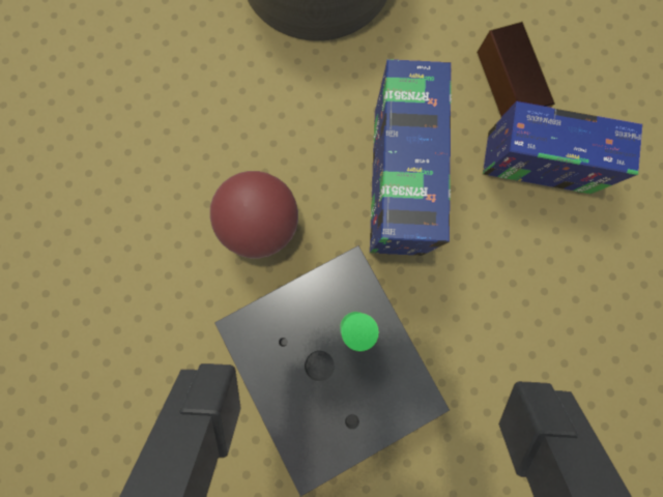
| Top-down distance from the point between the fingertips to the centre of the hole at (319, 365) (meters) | 0.02 meters |
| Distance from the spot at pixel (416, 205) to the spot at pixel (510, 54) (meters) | 0.15 meters |
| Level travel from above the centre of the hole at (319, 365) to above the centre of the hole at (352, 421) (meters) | 0.04 meters |
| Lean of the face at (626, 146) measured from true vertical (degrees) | 90 degrees |
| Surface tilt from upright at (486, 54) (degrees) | 0 degrees |
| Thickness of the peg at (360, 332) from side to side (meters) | 0.02 meters |
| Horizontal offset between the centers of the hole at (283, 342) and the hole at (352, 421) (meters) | 0.07 meters |
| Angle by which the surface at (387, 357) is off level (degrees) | 0 degrees |
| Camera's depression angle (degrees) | 82 degrees |
